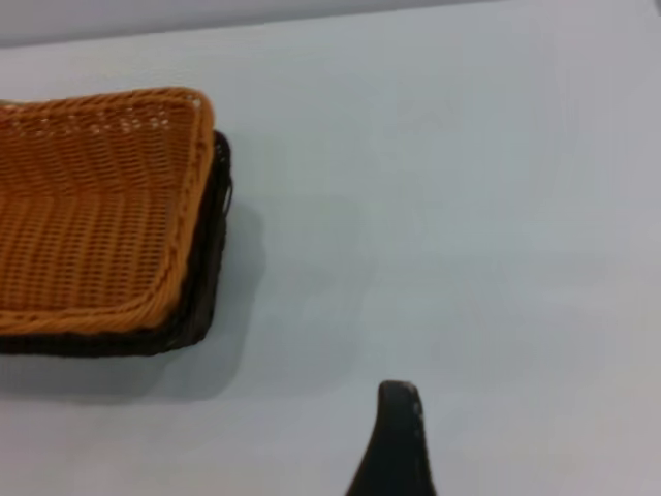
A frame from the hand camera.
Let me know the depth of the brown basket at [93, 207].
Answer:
roughly 0.58 m
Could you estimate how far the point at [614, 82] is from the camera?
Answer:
roughly 0.62 m
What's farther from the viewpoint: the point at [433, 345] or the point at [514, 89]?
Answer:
the point at [514, 89]
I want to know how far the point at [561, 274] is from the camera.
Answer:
roughly 0.52 m
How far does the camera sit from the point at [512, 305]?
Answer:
roughly 0.51 m
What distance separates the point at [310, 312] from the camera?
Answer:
roughly 0.53 m
